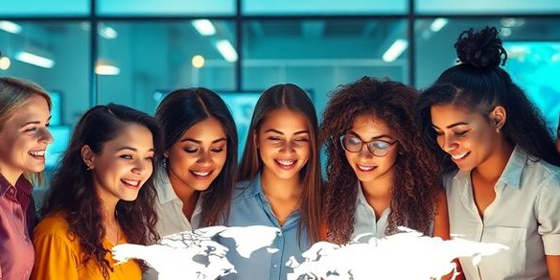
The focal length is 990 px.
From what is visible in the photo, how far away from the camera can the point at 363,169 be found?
2803mm

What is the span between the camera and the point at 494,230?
2761 mm

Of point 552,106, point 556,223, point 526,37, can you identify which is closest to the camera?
point 556,223

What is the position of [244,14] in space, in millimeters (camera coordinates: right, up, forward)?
(-284, 990, 7900)

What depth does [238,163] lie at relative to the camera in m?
3.17

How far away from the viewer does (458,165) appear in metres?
2.75

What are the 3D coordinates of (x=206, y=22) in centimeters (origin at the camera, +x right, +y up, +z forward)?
(-59, 95, 805)

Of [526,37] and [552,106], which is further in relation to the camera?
[526,37]

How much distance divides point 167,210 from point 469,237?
89 cm

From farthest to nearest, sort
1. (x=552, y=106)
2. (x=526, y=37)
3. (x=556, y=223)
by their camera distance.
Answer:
(x=526, y=37)
(x=552, y=106)
(x=556, y=223)

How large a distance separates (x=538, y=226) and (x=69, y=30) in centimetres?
609

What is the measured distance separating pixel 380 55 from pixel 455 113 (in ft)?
18.5

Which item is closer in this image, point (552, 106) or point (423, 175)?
point (423, 175)

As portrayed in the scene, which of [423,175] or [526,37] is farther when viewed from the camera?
[526,37]

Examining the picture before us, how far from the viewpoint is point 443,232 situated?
2850 millimetres

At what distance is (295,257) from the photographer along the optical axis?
282 cm

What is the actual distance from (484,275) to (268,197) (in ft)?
2.20

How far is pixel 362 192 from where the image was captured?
2922 mm

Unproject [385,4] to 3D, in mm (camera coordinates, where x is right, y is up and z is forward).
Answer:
(833, 1075, 7868)

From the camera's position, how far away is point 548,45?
6264 mm

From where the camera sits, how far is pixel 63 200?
8.96 ft

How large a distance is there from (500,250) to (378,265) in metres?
0.40

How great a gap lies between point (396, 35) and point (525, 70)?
198 cm
